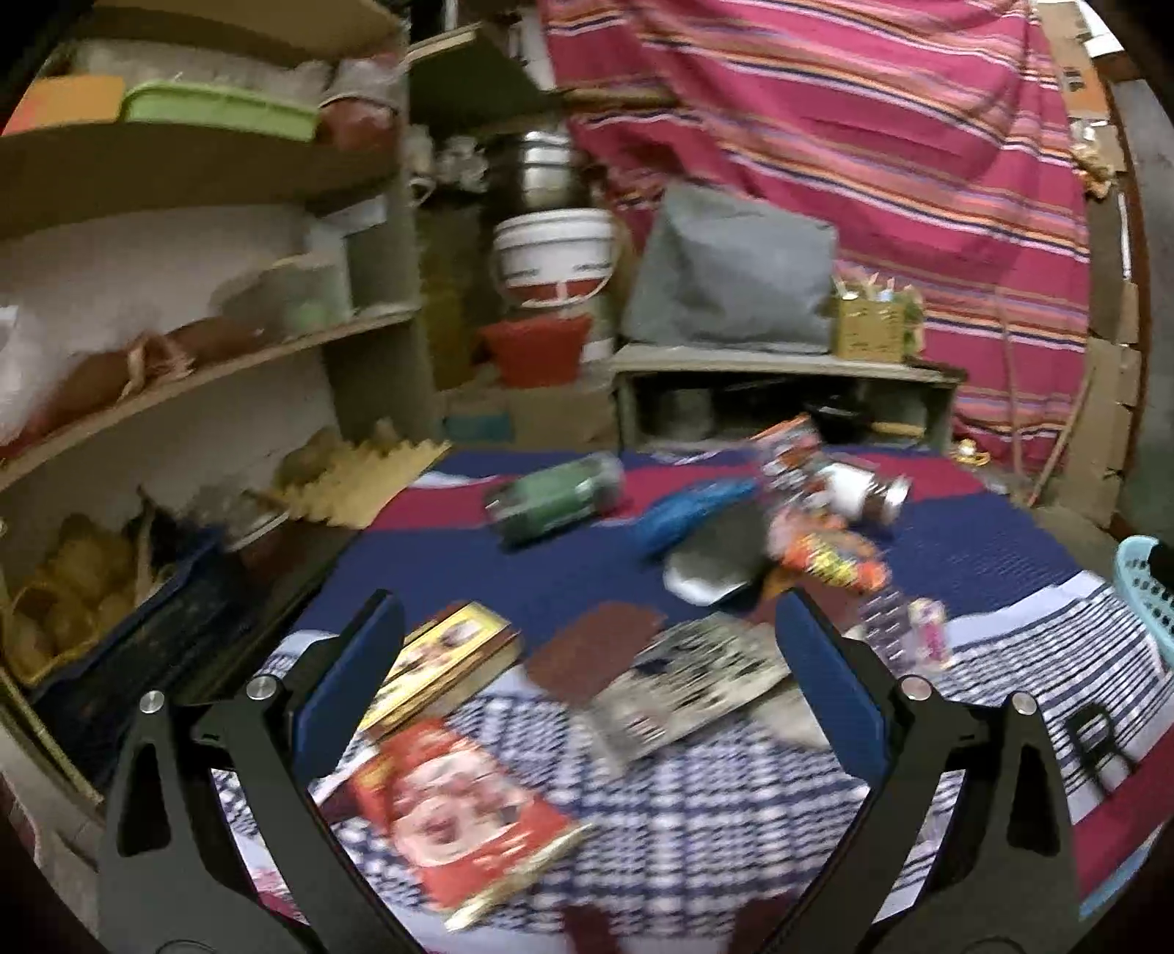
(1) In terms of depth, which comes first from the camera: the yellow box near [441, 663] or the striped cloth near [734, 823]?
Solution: striped cloth
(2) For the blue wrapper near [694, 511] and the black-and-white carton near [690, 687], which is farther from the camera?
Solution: blue wrapper
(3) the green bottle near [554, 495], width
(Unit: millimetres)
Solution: 58
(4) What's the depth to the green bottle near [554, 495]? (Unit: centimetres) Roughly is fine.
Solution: 41
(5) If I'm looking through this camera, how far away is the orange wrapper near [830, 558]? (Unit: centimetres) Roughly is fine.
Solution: 29
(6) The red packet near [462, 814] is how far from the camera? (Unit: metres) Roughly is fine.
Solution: 0.16
